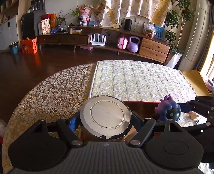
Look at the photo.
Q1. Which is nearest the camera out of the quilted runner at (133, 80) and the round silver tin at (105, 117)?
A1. The round silver tin

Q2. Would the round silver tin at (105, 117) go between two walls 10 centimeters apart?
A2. Yes

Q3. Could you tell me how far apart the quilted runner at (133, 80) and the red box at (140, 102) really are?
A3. About 18 centimeters

